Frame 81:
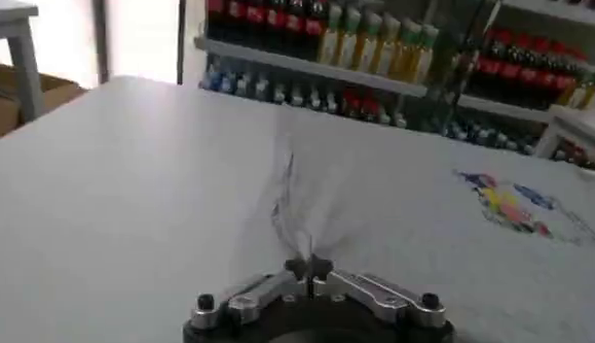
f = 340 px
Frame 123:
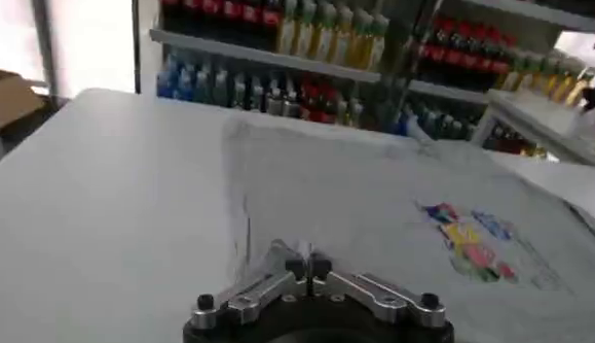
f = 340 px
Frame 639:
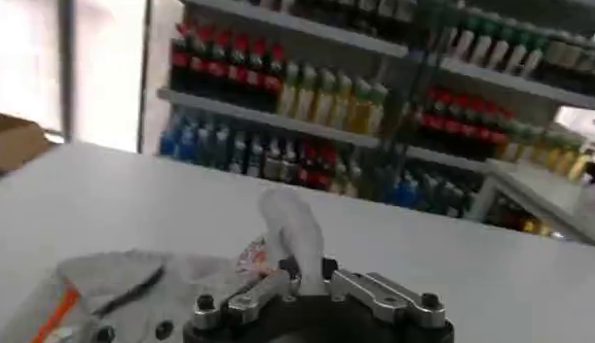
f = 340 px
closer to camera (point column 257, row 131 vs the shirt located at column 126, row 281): The shirt located at column 126, row 281
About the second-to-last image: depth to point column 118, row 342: 0.23m
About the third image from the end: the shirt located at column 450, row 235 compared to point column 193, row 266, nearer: Point column 193, row 266
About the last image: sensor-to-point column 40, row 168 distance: 0.47m
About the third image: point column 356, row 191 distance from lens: 1.48m
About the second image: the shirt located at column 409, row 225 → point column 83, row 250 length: 0.36m
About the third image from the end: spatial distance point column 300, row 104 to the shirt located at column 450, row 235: 1.08m
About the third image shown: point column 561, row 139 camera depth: 1.49m
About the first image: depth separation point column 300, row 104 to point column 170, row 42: 0.48m
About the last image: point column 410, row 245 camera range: 0.54m
